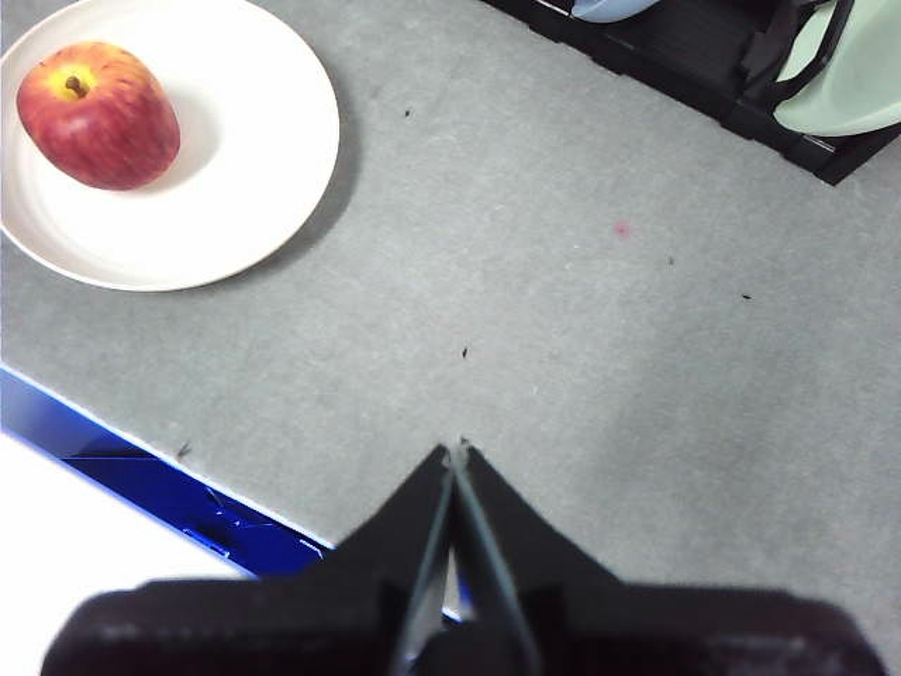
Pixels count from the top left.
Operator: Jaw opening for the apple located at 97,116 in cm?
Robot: 6.7 centimeters
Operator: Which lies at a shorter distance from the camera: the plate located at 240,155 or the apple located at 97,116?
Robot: The apple
